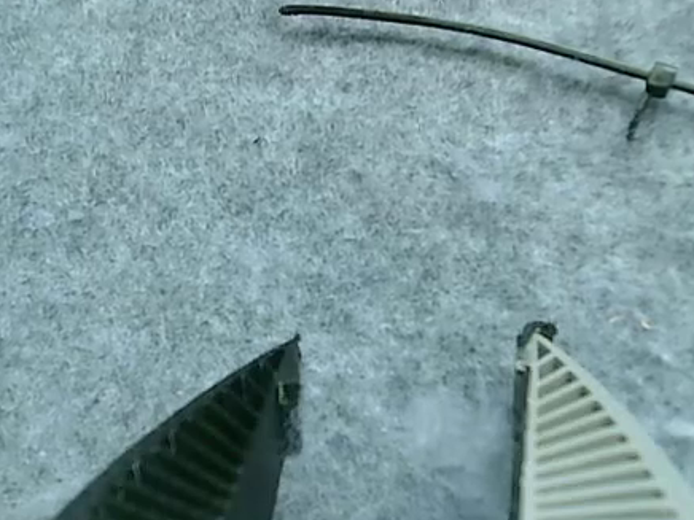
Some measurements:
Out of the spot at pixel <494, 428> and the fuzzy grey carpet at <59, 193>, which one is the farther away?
fuzzy grey carpet at <59, 193>
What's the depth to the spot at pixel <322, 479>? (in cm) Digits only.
14.1
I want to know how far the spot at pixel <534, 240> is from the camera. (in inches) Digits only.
5.3
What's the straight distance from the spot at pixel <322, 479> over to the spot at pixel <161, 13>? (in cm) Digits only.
11.1
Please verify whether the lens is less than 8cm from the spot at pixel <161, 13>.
No
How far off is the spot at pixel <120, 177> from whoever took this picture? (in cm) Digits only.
16.6
